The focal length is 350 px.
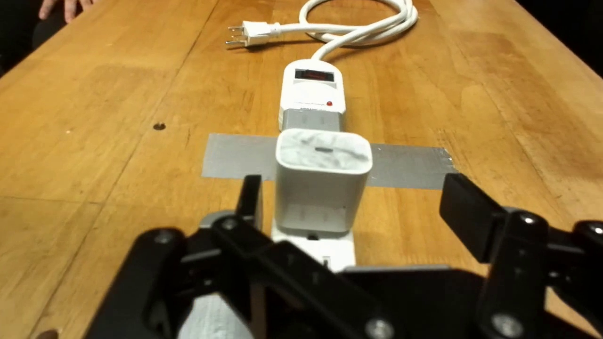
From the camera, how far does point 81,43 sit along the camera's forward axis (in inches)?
14.72

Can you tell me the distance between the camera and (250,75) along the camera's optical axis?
1.156 ft

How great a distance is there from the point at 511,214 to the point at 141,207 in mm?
199

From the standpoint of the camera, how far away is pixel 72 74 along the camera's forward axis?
1.077 feet

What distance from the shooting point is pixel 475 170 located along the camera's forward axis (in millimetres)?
272

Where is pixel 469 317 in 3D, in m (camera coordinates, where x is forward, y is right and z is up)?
(0.083, 0.040, -0.035)

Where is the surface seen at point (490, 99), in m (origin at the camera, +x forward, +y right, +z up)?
(0.350, 0.190, 0.074)

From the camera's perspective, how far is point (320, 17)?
0.464 metres

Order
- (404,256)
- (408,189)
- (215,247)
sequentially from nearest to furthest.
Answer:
(215,247)
(404,256)
(408,189)

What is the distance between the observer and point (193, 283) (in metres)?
0.114

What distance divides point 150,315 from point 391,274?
0.062 metres

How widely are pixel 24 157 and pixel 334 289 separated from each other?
0.263 m

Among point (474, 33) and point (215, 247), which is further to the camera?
point (474, 33)

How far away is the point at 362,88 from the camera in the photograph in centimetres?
34.6

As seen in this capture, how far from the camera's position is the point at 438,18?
19.51 inches

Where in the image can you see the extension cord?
(313, 89)

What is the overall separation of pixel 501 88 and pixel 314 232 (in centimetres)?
29.3

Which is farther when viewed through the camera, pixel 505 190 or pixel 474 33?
pixel 474 33
